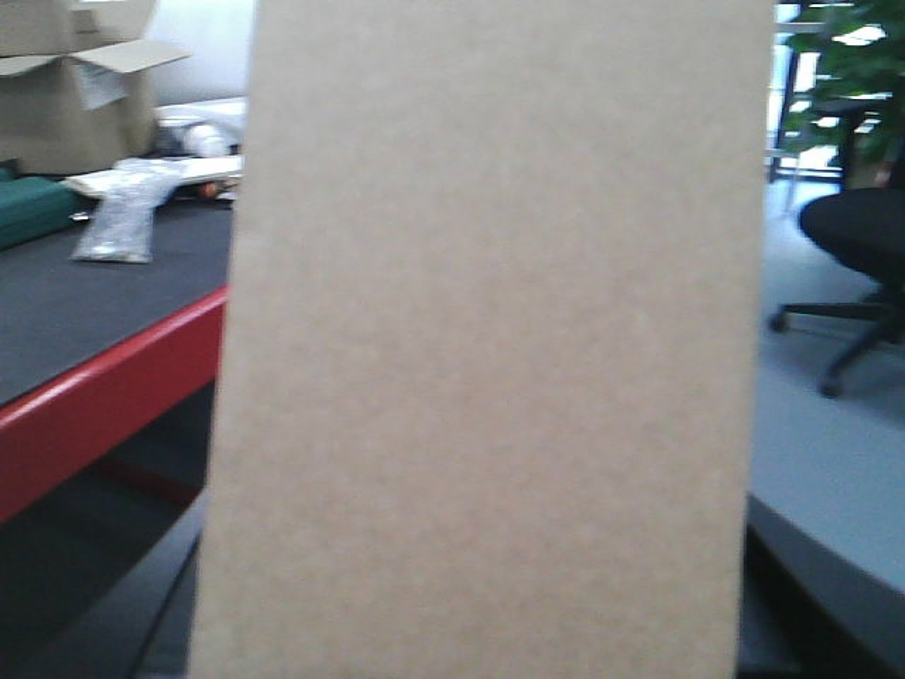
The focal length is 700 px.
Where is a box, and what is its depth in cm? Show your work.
Location: (481, 355)
Endpoints: (225, 327), (753, 352)
Span in the image = √((753 − 225)² + (352 − 327)²) = 529 px
Physical span ≈ 5.3 cm
Depth = focal length × physical span ÷ span in the image = 700 × 5.3 ÷ 529 = 7.0 cm
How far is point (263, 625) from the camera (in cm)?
7.0
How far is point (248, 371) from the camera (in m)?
0.072
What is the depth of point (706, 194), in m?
0.072
